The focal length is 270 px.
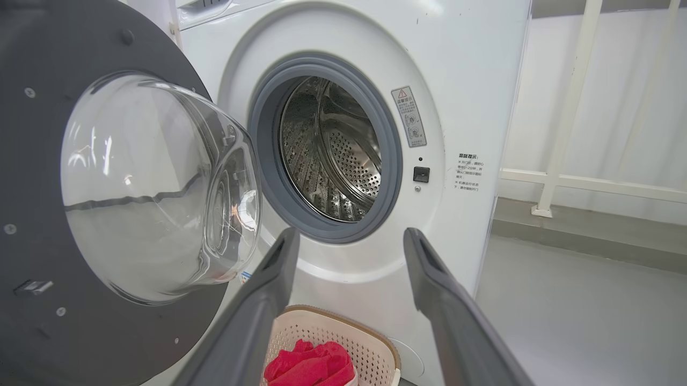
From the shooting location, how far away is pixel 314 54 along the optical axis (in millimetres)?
392

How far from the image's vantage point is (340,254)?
1.698ft

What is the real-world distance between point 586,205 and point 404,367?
42.79 inches

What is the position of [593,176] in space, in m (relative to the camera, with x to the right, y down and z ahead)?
(0.966, -0.058, 0.967)

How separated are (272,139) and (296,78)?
167 millimetres

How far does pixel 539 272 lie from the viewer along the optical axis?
866 mm

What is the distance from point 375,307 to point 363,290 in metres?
0.038

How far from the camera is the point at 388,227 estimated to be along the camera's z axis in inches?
17.12

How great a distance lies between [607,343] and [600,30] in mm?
958

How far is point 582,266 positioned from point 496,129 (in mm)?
941

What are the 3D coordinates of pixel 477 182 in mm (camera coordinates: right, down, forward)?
(168, -11, 321)

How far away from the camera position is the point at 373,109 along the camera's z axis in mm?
373

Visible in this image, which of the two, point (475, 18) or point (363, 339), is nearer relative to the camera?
point (475, 18)

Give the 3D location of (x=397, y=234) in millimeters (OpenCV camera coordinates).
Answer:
(91, 69, 430)

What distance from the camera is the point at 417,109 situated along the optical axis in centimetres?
34.4

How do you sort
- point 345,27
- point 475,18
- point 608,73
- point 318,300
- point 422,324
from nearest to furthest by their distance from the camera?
point 475,18, point 345,27, point 422,324, point 318,300, point 608,73

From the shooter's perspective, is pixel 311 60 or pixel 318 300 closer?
pixel 311 60

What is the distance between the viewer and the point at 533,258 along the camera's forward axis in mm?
942

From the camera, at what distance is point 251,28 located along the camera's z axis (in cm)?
41.2

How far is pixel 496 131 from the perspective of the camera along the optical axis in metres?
0.292

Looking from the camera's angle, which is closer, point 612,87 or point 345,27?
point 345,27

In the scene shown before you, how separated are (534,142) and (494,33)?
965 millimetres

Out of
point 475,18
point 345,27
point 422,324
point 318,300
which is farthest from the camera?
point 318,300
